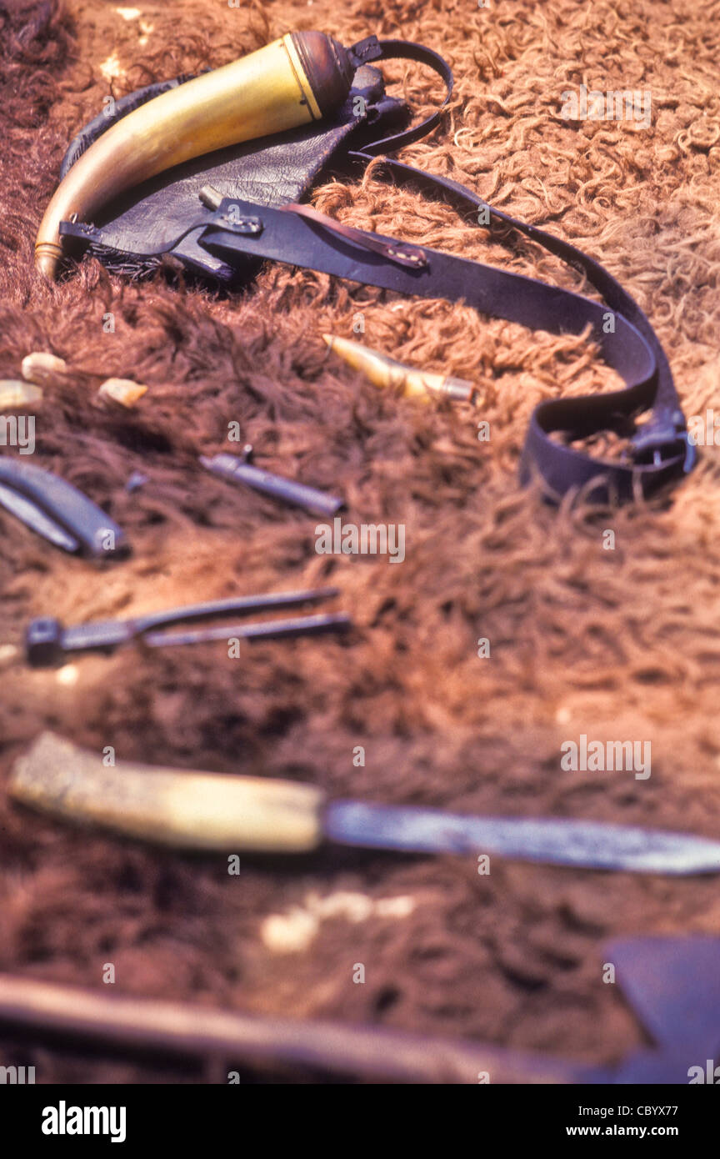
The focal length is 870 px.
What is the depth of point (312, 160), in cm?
64.6
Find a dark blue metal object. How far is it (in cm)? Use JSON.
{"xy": [151, 624], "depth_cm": 45.9}
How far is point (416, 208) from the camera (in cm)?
64.2
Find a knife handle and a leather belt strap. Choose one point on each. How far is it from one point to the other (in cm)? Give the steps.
Knife handle: pixel (167, 802), depth: about 39.7 cm
Leather belt strap: pixel (496, 300), depth: about 59.0 cm
Offset across the image: about 34.2 cm
Depth offset = 59.0 - 39.7 = 19.3 cm
Total distance = sqrt(offset across the image^2 + depth offset^2) = sqrt(34.2^2 + 19.3^2) = 39.3 cm
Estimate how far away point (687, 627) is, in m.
0.46
